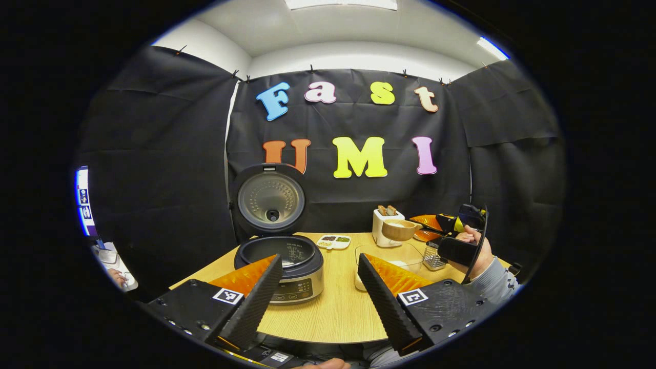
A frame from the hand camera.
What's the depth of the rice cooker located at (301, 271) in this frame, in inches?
11.6
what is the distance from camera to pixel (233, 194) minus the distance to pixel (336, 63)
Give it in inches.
-21.9
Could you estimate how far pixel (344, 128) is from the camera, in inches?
37.6
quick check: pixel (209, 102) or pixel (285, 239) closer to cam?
pixel (285, 239)
